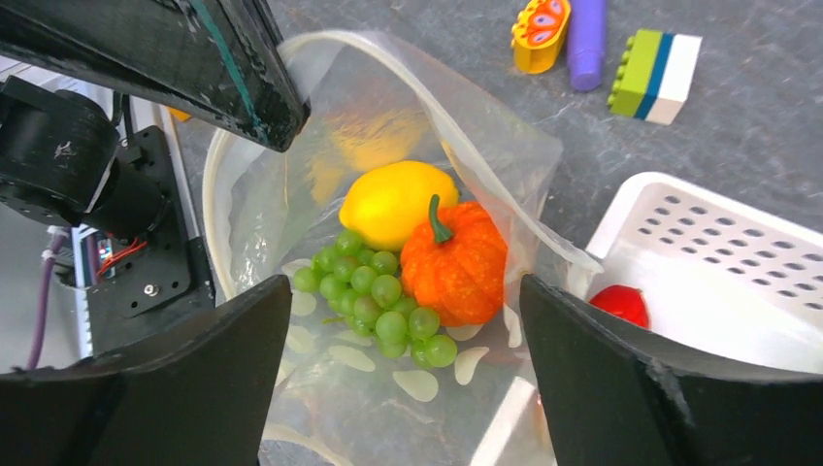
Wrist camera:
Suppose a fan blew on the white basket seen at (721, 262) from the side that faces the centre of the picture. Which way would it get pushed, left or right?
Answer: Right
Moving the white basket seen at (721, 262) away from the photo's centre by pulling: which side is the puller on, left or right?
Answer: Right
